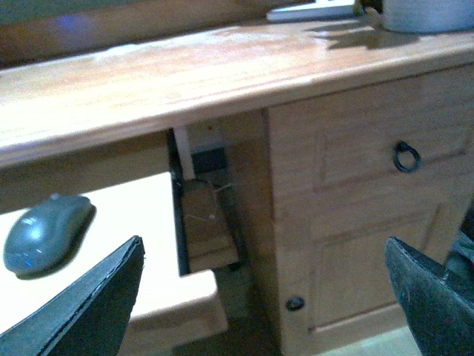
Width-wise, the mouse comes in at 2.0 in.
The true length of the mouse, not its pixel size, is 3.2 in.
